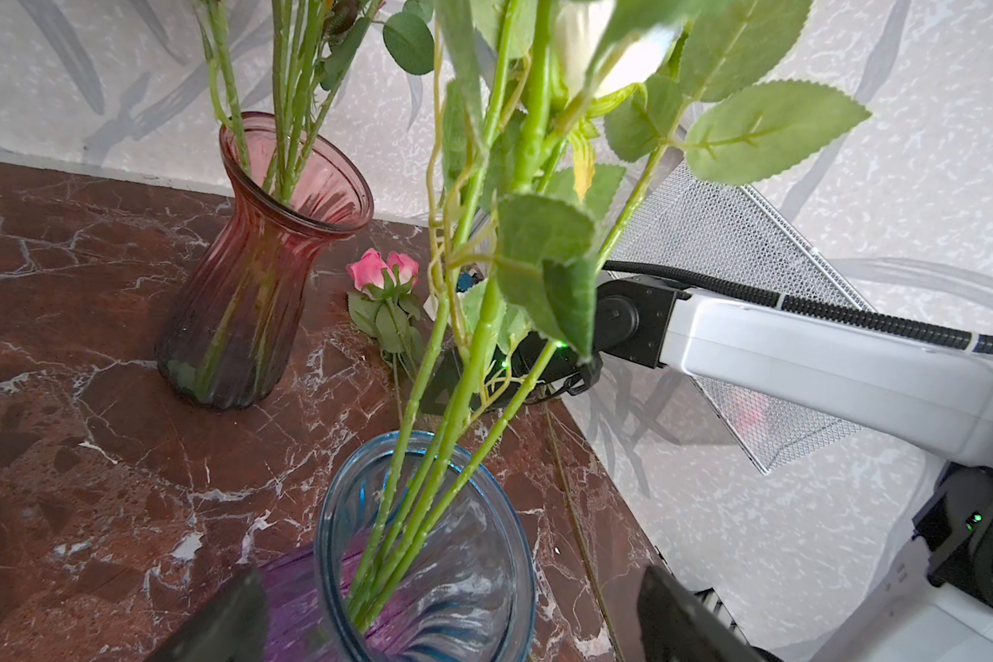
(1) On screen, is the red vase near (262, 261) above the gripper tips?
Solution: Yes.
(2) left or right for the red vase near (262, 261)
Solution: Left.
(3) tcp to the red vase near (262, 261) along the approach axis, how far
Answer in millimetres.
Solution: 227 millimetres.
